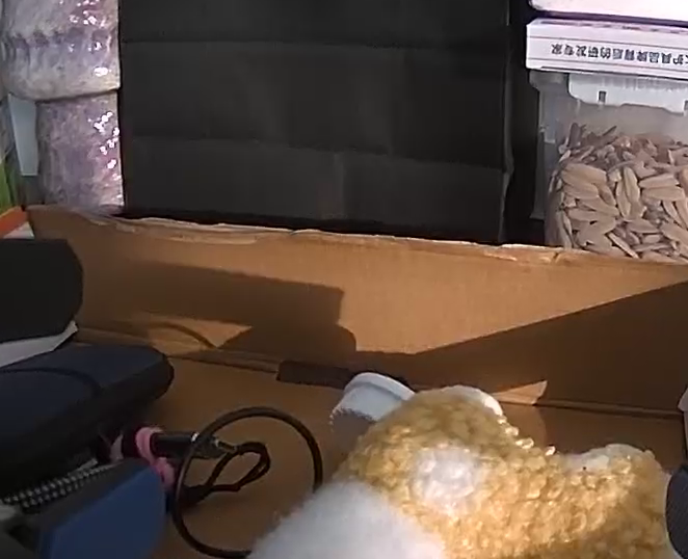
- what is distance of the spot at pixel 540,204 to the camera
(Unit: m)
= 0.415
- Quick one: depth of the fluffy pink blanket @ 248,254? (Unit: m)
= Fluffy pink blanket not visible
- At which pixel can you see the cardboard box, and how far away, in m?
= 417,294, 0.309m
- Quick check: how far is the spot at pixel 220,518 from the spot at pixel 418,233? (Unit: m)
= 0.227
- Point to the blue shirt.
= Not found
